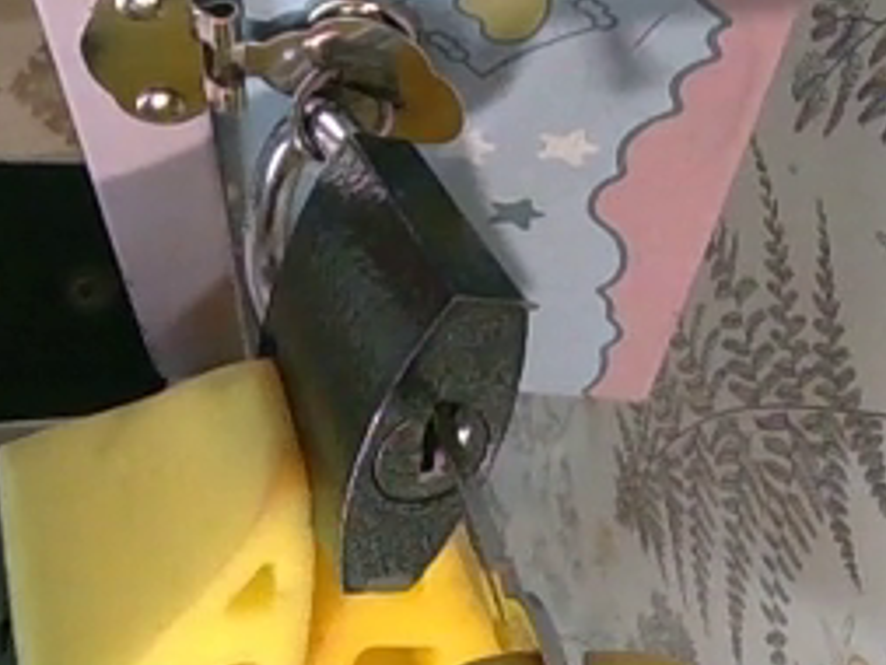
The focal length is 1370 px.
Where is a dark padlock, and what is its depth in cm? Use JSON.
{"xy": [390, 320], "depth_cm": 11.3}
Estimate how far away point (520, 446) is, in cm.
46.1
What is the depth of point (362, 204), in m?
0.123
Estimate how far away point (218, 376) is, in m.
0.131
